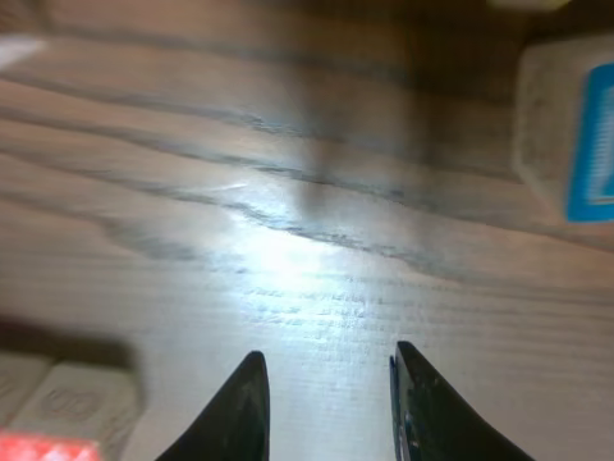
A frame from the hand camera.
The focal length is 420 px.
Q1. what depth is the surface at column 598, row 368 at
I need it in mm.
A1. About 137 mm.

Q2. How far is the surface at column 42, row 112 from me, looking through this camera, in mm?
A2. About 111 mm.

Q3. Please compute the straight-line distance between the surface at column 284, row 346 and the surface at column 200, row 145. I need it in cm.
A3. About 7.4 cm.

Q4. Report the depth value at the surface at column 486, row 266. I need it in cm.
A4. About 12.2 cm.

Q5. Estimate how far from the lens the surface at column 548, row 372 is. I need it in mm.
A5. About 140 mm.

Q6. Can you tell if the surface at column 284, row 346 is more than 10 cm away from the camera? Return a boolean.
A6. True

